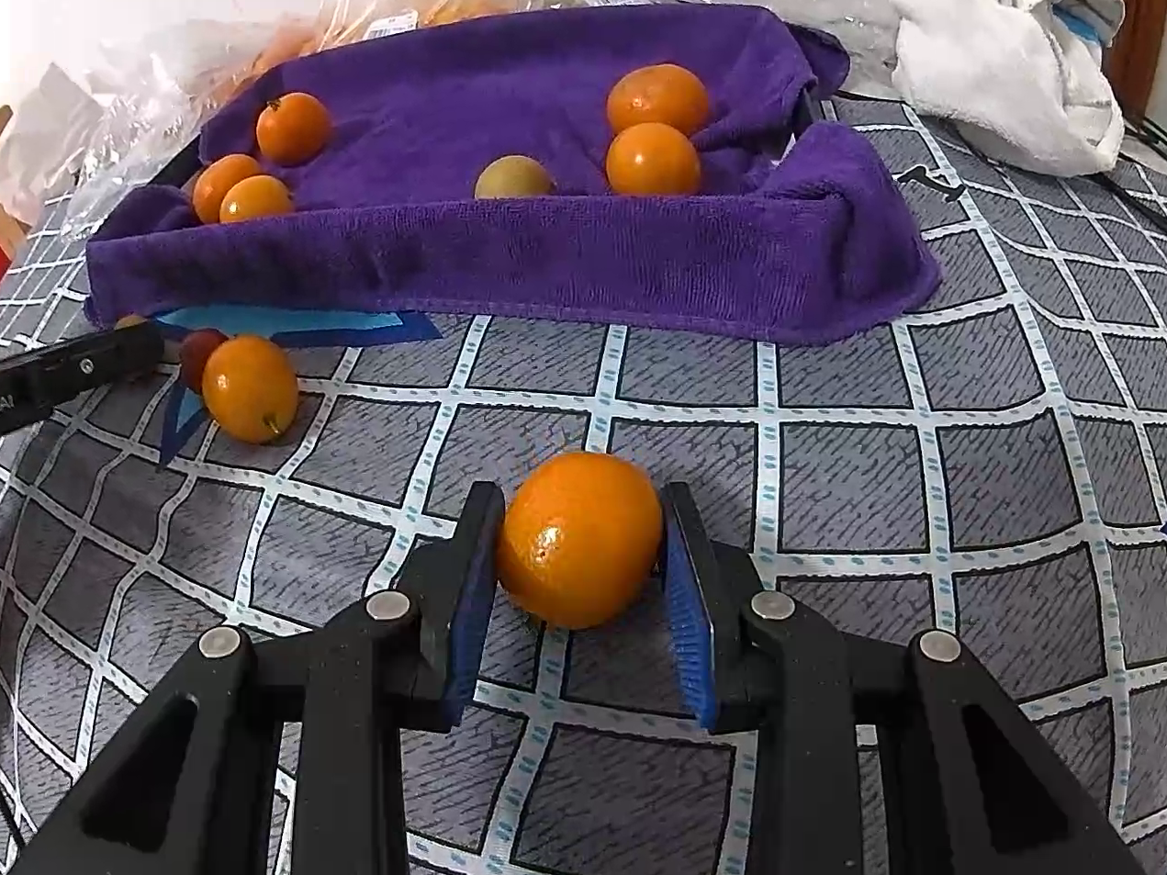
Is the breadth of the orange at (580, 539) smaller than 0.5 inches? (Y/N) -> N
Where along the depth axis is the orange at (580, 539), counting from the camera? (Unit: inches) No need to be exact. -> 4 inches
